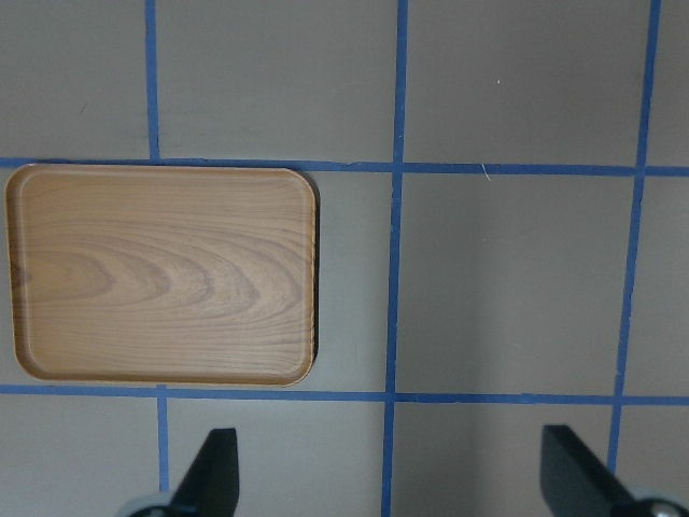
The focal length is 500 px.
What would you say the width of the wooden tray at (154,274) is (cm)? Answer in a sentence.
Side to side, the width of the wooden tray at (154,274) is about 31.1 centimetres.
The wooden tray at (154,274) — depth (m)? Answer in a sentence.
The distance between the lens and the wooden tray at (154,274) is 0.514 metres.
